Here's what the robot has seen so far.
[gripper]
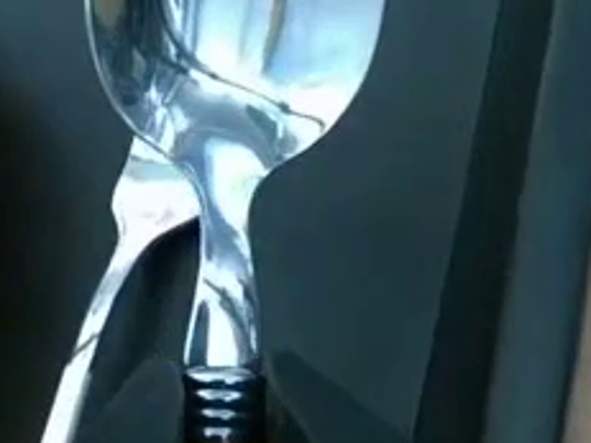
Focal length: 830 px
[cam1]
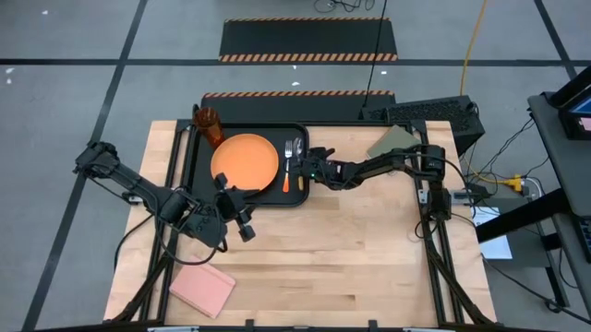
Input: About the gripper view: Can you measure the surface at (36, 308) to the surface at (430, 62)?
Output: 88 mm
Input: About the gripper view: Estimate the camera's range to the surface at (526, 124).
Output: 127 mm
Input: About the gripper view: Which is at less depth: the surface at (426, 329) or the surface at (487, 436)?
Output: the surface at (487, 436)
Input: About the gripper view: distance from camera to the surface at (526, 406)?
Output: 104 mm
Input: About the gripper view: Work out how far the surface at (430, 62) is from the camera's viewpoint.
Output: 155 mm
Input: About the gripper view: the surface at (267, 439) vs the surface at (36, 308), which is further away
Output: the surface at (36, 308)
